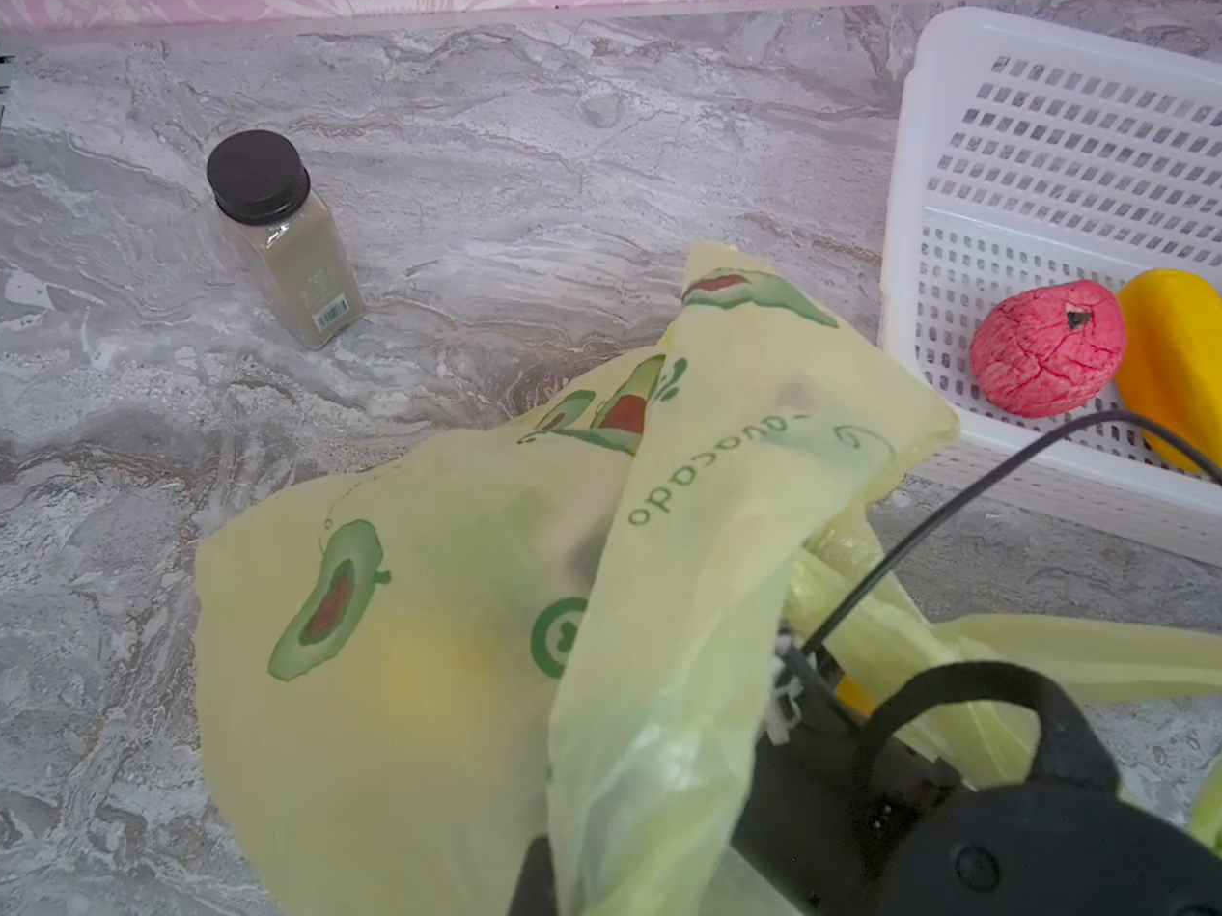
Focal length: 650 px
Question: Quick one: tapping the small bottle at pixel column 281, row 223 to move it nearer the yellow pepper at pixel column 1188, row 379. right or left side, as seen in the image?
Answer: Left

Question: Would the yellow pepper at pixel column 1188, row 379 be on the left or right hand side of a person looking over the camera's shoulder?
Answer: Right

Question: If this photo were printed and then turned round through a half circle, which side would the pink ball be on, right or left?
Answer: Left

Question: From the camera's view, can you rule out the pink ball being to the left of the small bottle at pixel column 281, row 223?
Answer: Yes

